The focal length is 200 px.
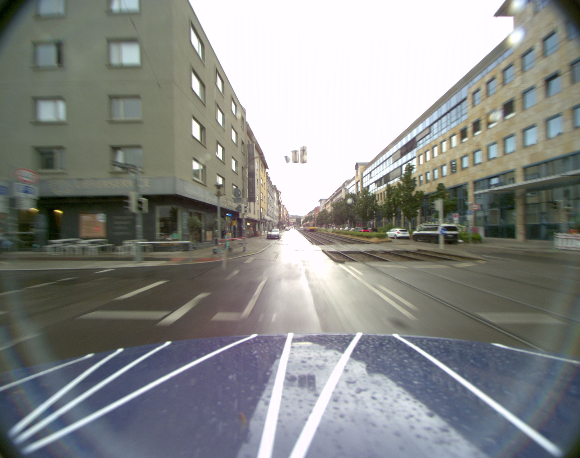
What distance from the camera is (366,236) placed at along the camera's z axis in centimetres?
2489

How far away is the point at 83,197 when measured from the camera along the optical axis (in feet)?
39.4

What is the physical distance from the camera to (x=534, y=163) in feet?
56.6

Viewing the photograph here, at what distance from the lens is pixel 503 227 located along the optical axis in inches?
790

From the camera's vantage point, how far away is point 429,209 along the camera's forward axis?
119ft

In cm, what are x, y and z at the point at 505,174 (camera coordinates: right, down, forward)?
(2085, -553, 1978)

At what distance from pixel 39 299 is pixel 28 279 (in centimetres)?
305

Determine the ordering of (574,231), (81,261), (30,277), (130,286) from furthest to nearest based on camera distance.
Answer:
(574,231) → (81,261) → (30,277) → (130,286)

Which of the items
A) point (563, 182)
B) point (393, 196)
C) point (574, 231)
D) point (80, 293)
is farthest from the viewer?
point (393, 196)

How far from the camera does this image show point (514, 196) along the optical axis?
62.6 feet

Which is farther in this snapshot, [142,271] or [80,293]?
[142,271]

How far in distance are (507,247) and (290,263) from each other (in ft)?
58.8

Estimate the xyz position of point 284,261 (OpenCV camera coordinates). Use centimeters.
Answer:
(-35, 154, 1032)

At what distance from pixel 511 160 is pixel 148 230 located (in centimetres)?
3072

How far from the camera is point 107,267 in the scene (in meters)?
8.42

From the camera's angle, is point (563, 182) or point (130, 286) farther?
point (563, 182)

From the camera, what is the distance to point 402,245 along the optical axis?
1662 cm

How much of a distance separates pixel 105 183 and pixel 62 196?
2634 millimetres

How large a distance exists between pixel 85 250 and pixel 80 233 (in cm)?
109

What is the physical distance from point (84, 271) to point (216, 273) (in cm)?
499

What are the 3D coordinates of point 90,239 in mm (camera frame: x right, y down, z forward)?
(-12294, 530, 12472)

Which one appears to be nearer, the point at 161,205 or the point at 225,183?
the point at 161,205

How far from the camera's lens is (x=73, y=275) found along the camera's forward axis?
287 inches
